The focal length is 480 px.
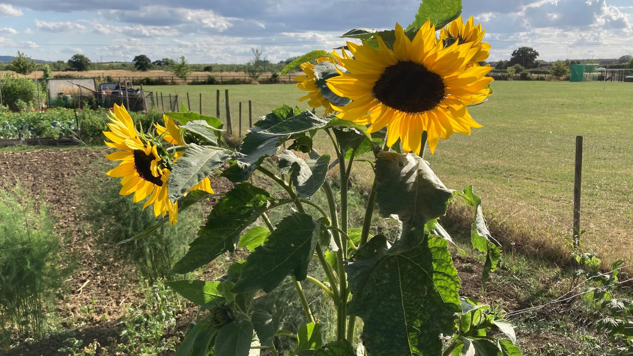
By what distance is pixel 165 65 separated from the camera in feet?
248

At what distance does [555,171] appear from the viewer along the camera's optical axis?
9.27m

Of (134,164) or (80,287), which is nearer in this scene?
(134,164)

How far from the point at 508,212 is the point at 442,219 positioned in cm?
77

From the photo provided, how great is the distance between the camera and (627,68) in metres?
61.3

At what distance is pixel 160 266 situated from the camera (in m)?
4.21

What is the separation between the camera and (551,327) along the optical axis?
315 centimetres

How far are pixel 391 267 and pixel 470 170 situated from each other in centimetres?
917

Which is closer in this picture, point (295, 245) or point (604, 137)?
point (295, 245)

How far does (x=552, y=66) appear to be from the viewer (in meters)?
62.8

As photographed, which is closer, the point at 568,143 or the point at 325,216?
the point at 325,216

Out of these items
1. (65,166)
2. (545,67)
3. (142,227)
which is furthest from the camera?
(545,67)

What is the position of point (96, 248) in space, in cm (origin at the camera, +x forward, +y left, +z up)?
(472, 220, -70)

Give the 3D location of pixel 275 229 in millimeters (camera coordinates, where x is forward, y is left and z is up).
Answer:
(869, 75, -94)

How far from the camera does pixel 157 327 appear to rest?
11.0 feet

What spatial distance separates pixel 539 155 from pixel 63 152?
36.6 feet

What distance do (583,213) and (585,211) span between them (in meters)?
0.17

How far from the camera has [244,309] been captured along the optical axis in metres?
1.04

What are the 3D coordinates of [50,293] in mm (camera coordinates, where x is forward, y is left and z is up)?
(3724, 2100, -913)

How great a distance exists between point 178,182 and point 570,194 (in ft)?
26.7

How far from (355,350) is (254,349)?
0.27 meters

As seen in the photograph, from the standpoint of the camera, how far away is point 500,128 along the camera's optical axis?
15960 millimetres

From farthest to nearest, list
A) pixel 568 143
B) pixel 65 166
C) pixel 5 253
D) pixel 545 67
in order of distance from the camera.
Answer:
pixel 545 67 → pixel 568 143 → pixel 65 166 → pixel 5 253
